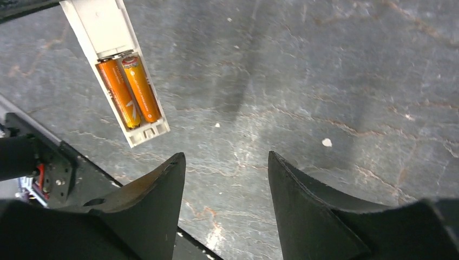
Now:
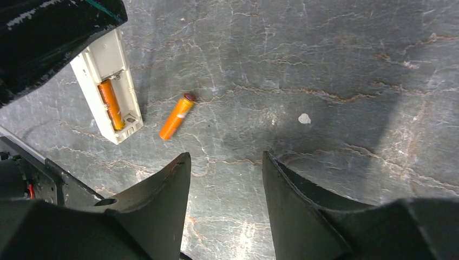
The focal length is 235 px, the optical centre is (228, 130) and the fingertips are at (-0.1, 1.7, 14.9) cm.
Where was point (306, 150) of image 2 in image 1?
[324, 166]
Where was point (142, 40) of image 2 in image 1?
[193, 55]
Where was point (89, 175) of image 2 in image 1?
[110, 162]
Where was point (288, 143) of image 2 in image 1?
[311, 159]
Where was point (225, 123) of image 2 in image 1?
[260, 136]
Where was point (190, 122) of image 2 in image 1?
[227, 130]
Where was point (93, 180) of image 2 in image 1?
[114, 167]
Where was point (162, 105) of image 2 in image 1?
[202, 112]
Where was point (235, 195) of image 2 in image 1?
[257, 195]
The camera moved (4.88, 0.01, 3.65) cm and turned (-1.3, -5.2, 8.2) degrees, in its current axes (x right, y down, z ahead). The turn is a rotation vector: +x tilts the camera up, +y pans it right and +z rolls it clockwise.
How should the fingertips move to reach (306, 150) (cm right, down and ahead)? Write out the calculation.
In image 1: (324, 166)
Lens distortion: small
With the camera's turn undone = (324, 166) rotated by (1.3, 5.2, -8.2) degrees = (354, 146)
Parallax in x = 354 - 306 = 48 px
Pixels from centre = 354 - 228 = 126 px
Depth = (focal length × move right - pixels from centre × move ahead) / parallax = (235 × 4.88 - 126 × 3.65) / 48 = (1146.8 - 459.9) / 48 = 686.9 / 48 = 14.3 cm
Right of the camera = (x - centre x) × depth / focal length = (306 - 228) × 14.3 / 235 = 4.7 cm
Down from the camera = (y - centre y) × depth / focal length = (150 - 130) × 14.3 / 235 = 1.2 cm
From the fingertips = (right, down, depth) - fingertips = (4.7, 1.2, 14.3) - (-0.1, 1.7, 14.9) = (4.8, -0.5, -0.6) cm
Would closing now pinch that exact spot? maybe
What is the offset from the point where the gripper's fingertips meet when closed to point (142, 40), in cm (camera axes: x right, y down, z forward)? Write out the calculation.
In image 1: (193, 55)
Lens distortion: small
With the camera's turn undone = (193, 55) rotated by (1.3, 5.2, -8.2) degrees = (204, 54)
Parallax in x = 204 - 142 = 62 px
Pixels from centre = 204 - 228 = -24 px
Depth = (focal length × move right - pixels from centre × move ahead) / parallax = (235 × 4.88 - (-24) × 3.65) / 62 = (1146.8 - (-87.6)) / 62 = 1234.4 / 62 = 19.9 cm
Right of the camera = (x - centre x) × depth / focal length = (142 - 228) × 19.9 / 235 = -7.3 cm
Down from the camera = (y - centre y) × depth / focal length = (40 - 130) × 19.9 / 235 = -7.6 cm
From the fingertips = (right, down, depth) - fingertips = (-7.3, -7.6, 19.9) - (-0.1, 1.7, 14.9) = (-7.2, -9.3, 5.0) cm
Would closing now pinch that exact spot? no
